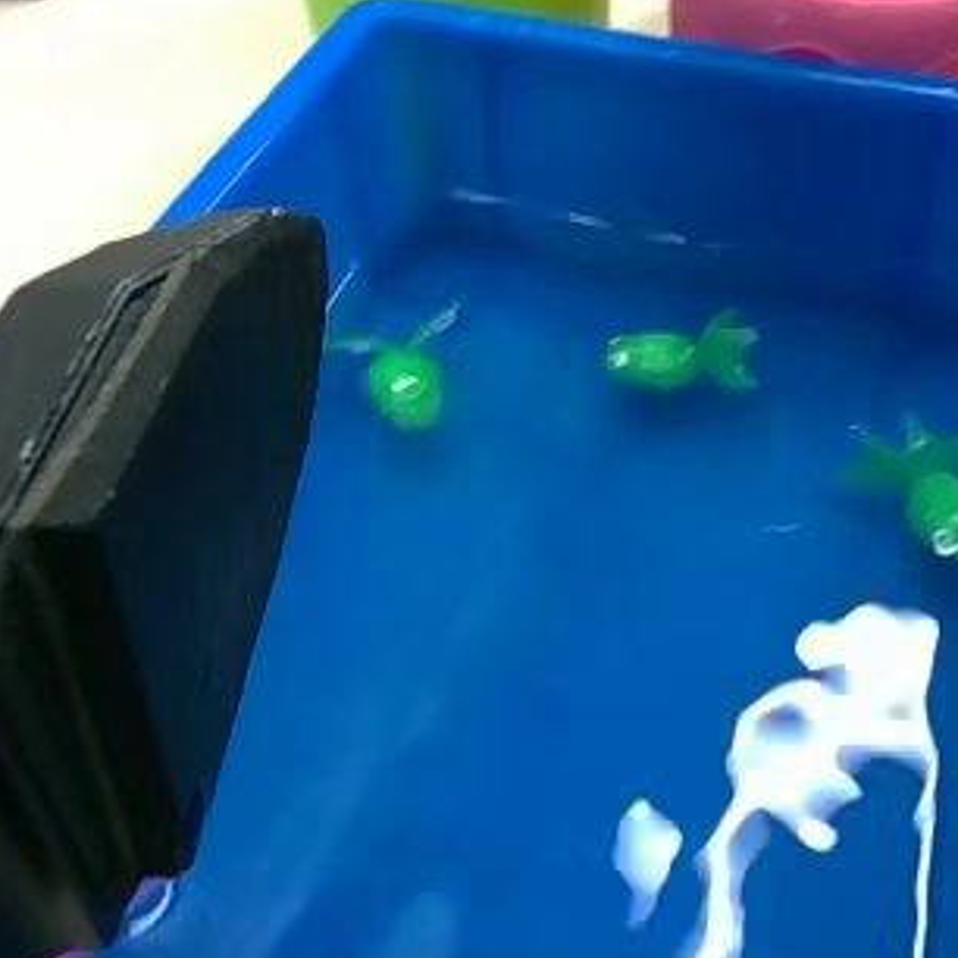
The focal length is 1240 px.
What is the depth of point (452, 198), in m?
0.352
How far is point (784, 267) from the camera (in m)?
0.333
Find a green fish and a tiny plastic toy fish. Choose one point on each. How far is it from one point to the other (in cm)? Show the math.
Green fish: at (659, 364), depth: about 31.1 cm
Tiny plastic toy fish: at (402, 383), depth: about 30.3 cm
Offset across the image: about 6.3 cm
Depth offset = 31.1 - 30.3 = 0.8 cm
Distance = sqrt(offset across the image^2 + depth offset^2) = sqrt(6.3^2 + 0.8^2) = 6.4 cm
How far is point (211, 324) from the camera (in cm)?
7.1
